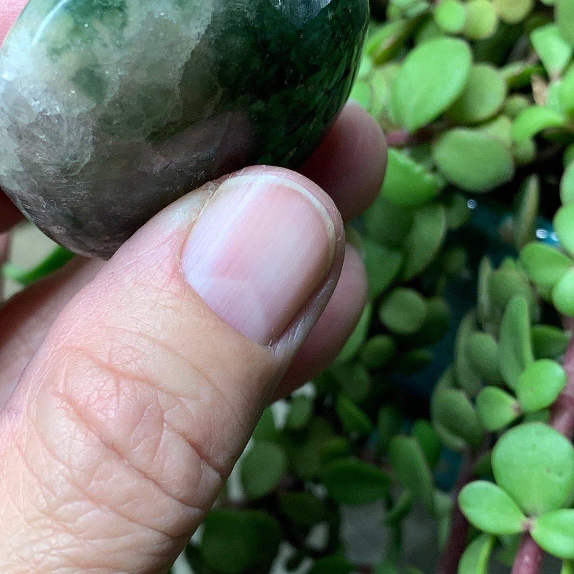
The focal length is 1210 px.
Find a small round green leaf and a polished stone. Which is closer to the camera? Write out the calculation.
Small round green leaf: pixel (430, 81), depth ≈ 18.1 cm
Polished stone: pixel (167, 71), depth ≈ 13.8 cm
Comparison: 13.8 < 18.1
Answer: polished stone
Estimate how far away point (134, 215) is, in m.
0.149
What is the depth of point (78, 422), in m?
0.139
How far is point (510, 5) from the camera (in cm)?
19.5
